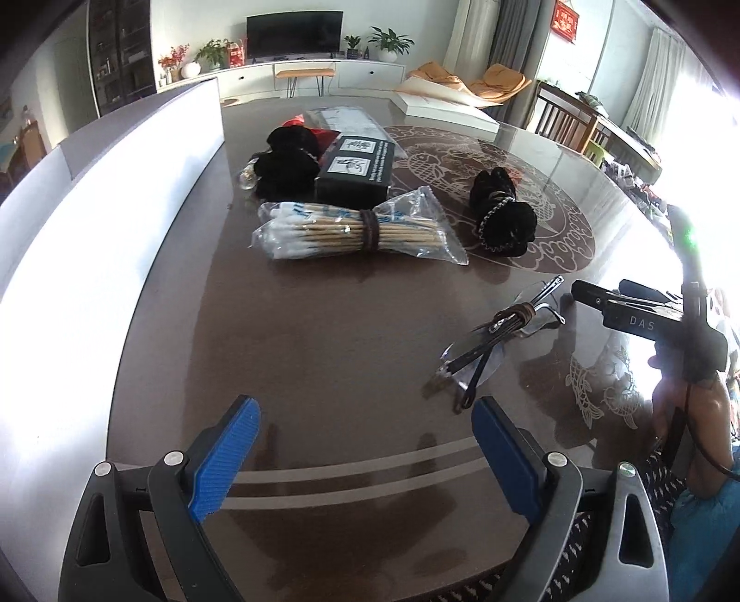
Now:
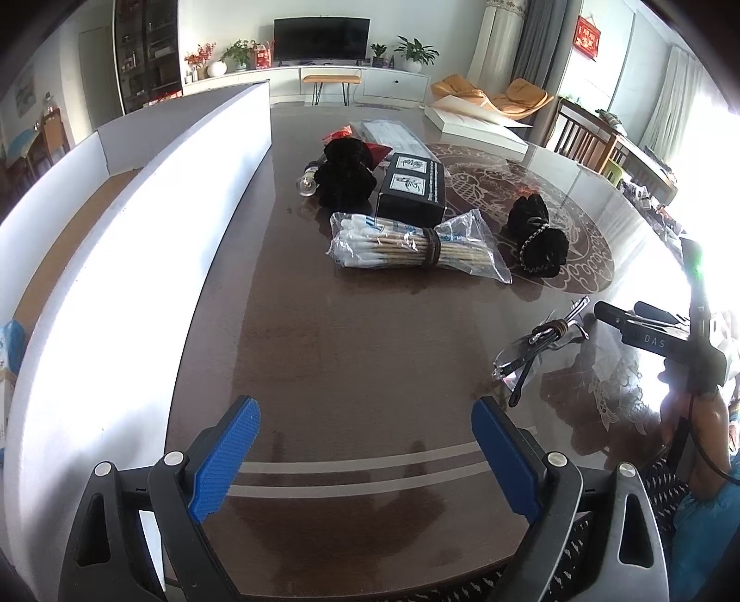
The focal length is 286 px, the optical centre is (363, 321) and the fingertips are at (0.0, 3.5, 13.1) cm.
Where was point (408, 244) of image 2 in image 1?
[340, 229]
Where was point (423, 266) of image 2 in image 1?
[363, 251]
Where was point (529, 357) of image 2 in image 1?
[485, 348]
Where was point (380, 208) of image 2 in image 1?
[320, 194]
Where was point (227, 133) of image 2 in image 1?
[166, 134]
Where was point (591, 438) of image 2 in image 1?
[576, 433]
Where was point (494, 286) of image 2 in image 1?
[454, 270]
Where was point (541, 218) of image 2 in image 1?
[505, 192]
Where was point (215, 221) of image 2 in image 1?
[154, 223]
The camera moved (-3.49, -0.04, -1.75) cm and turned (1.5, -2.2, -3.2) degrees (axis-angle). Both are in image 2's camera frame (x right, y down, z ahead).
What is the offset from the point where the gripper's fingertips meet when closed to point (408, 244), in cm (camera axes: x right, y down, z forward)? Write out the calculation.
Same point in image 1: (340, 229)
Lens distortion: small
With the camera's turn undone = (340, 229) rotated by (-1.5, 2.2, 3.2) degrees = (356, 237)
Parallax in x = 356 - 408 = -52 px
Pixels from centre = 356 - 363 = -7 px
Depth = (focal length * move right - pixels from centre * move ahead) / parallax = (286 * (-3.49) - (-7) * (-1.75)) / (-52) = (-998.14 - 12.25) / (-52) = -1010.39 / (-52) = 19.4 cm
Right of the camera ~ 3.2 cm
Down from the camera ~ -5.4 cm
Offset = (right, down, depth) - fingertips = (3.2, -5.4, 19.4) - (0.0, 3.5, 13.1) = (3.2, -8.9, 6.3) cm
If I closed now, would that point be between the fingertips? no
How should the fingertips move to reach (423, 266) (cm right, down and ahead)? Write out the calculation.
Same point in image 1: (363, 251)
Lens distortion: small
With the camera's turn undone = (363, 251) rotated by (-1.5, 2.2, 3.2) degrees = (378, 259)
Parallax in x = 378 - 423 = -45 px
Pixels from centre = 378 - 363 = 15 px
Depth = (focal length * move right - pixels from centre * move ahead) / parallax = (286 * (-3.49) - 15 * (-1.75)) / (-45) = (-998.14 - (-26.25)) / (-45) = -971.89 / (-45) = 21.6 cm
Right of the camera ~ 4.7 cm
Down from the camera ~ -4.4 cm
Offset = (right, down, depth) - fingertips = (4.7, -4.4, 21.6) - (0.0, 3.5, 13.1) = (4.7, -7.9, 8.5) cm
If I closed now, would that point be between the fingertips? no
